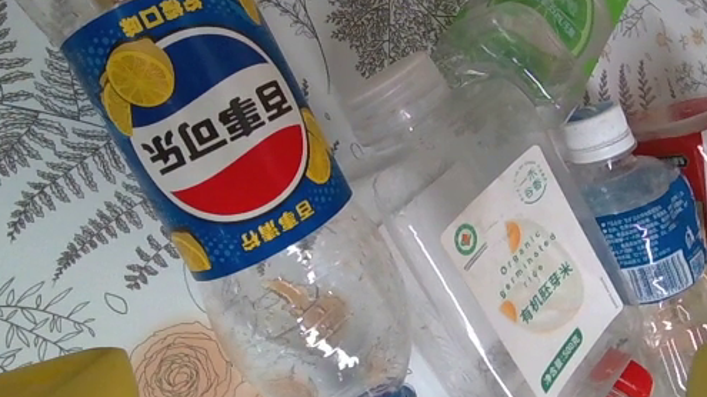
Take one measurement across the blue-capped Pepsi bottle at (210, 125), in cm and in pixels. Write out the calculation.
Real size ≈ 5.2 cm
Edges: (135, 171), (292, 77)
Size in pixels = √((292 - 135)² + (171 - 77)²) = 183 px
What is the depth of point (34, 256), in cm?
17.6
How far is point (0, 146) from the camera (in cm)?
17.2
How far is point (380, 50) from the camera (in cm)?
24.7
